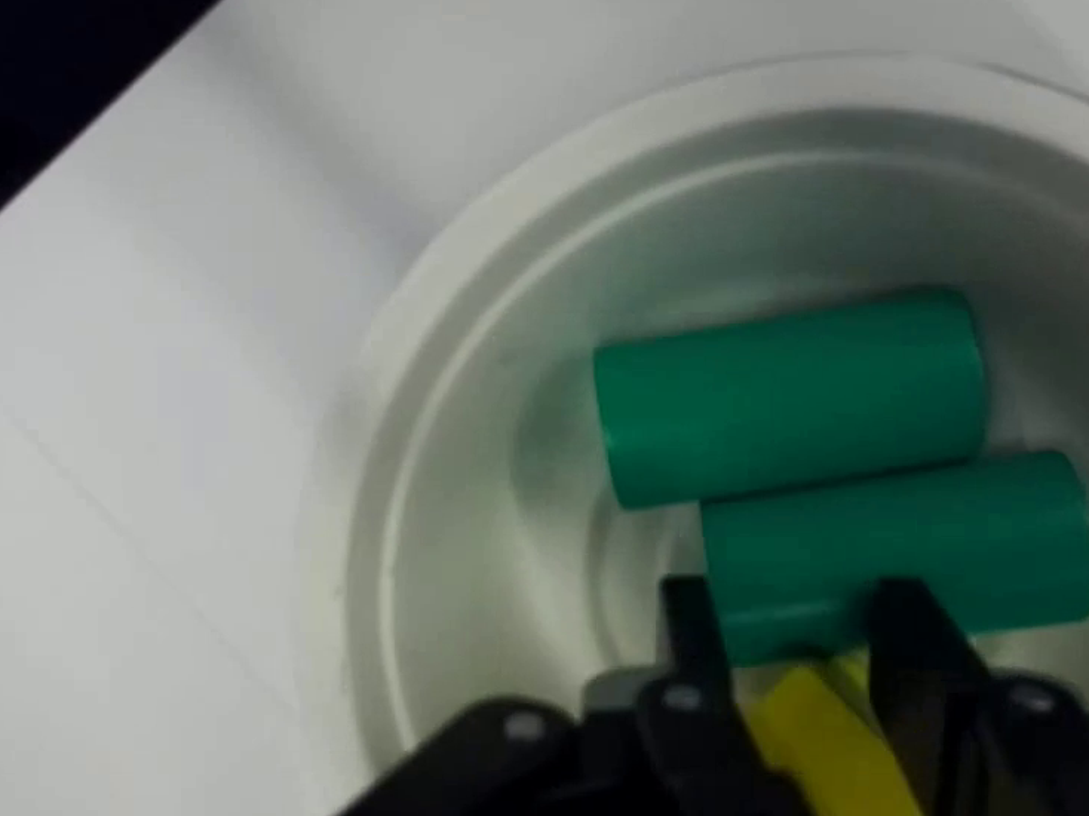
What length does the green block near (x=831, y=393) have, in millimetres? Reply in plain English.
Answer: The true length of the green block near (x=831, y=393), not its pixel size, is 64 millimetres.
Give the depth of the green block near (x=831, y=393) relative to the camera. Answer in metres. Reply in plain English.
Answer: The distance from the camera to the green block near (x=831, y=393) is 0.182 metres.
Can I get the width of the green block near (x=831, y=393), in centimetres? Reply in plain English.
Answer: To fit around the green block near (x=831, y=393), the fingers should spread 2.9 centimetres.
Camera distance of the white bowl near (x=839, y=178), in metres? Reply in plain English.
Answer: In this image, the depth of the white bowl near (x=839, y=178) is roughly 0.168 metres.
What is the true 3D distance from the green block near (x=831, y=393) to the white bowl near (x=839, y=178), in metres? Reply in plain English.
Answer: The actual distance between the green block near (x=831, y=393) and the white bowl near (x=839, y=178) is close to 0.034 metres.
